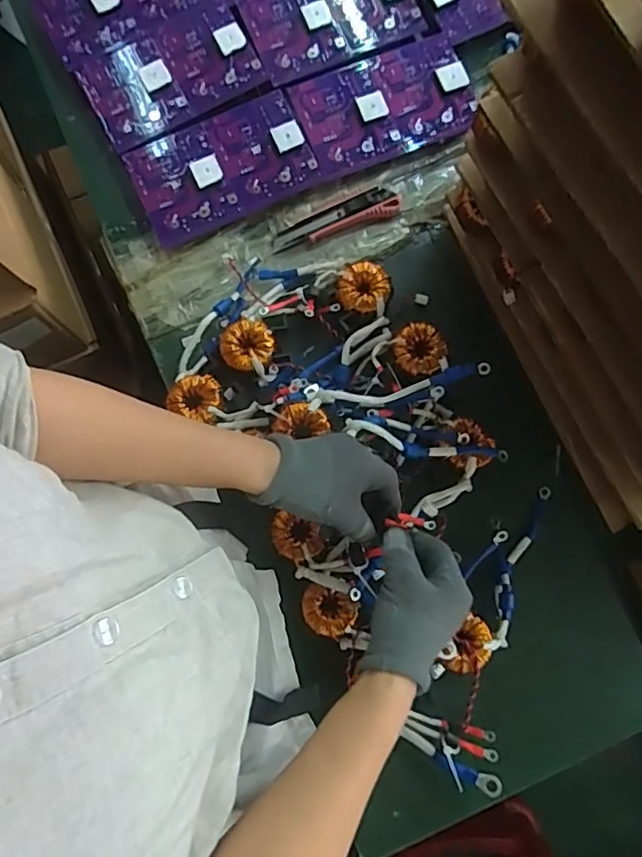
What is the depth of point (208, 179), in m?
0.643
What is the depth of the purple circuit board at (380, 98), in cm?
65.7
